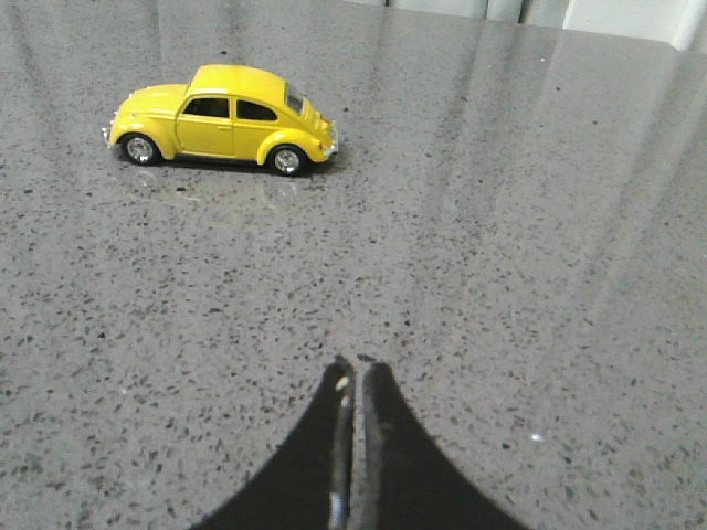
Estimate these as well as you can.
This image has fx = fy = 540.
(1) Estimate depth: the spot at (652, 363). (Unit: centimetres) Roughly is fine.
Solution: That's 20 cm.
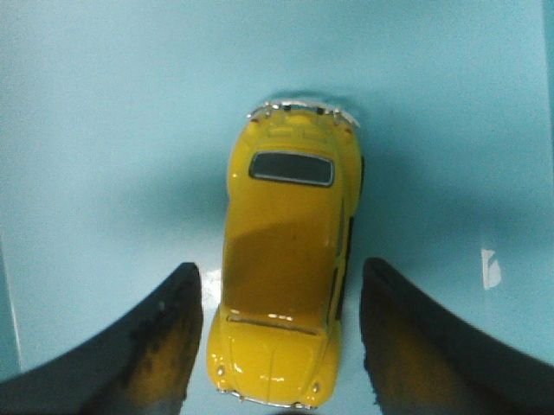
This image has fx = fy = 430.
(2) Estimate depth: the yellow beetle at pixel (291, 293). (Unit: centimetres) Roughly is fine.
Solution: That's 13 cm.
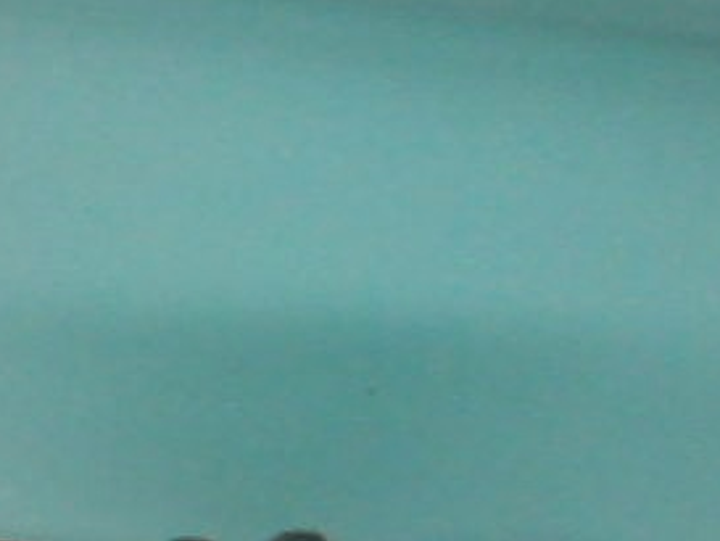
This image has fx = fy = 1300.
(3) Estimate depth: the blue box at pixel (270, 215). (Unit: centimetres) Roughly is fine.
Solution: That's 14 cm.
